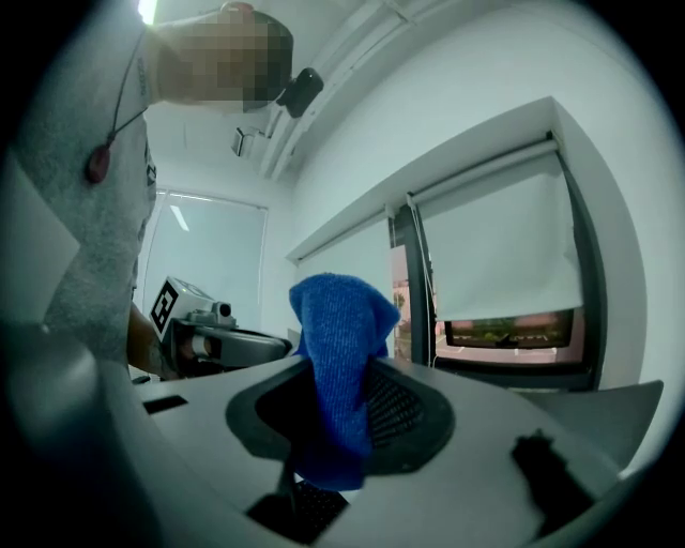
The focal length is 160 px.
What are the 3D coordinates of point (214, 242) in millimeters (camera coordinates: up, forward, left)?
(322, 1380, 1315)

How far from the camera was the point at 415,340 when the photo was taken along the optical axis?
0.721 meters

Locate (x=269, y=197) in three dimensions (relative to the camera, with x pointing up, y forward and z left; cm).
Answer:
(93.8, 177.3, 91.0)

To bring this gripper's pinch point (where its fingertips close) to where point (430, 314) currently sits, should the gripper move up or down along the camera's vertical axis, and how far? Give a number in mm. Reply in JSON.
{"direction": "down", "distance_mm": 140}

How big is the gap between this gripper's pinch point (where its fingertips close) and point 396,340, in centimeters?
73.3

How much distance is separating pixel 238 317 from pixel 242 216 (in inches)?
42.79

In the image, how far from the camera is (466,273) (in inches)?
23.96

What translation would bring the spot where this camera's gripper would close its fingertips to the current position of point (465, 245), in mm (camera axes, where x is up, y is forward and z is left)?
(176, 494, -535)

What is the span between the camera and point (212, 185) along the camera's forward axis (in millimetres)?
1379

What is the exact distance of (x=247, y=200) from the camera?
161.3cm

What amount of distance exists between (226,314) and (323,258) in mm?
1187

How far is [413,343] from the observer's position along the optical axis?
727 millimetres

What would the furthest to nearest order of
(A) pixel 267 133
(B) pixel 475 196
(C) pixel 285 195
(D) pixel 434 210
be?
(C) pixel 285 195
(A) pixel 267 133
(D) pixel 434 210
(B) pixel 475 196

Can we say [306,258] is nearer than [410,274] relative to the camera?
No

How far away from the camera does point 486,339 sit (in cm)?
66.8

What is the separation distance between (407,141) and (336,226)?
26.46 inches

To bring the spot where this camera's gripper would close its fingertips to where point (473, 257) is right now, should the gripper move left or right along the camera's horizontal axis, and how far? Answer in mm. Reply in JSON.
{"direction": "right", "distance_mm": 561}

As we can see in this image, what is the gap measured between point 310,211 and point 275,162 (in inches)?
39.34

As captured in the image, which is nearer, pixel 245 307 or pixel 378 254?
pixel 378 254

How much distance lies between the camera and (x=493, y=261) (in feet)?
1.691

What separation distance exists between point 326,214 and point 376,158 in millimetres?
481

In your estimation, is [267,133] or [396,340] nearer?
[396,340]

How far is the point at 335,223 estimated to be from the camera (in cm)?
105.5

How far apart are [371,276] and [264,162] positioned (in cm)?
177.6

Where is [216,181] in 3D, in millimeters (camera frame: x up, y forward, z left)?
(1052, 1407, 1438)

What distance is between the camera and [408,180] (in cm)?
64.4

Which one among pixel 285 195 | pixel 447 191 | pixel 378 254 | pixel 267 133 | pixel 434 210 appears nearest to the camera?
pixel 447 191
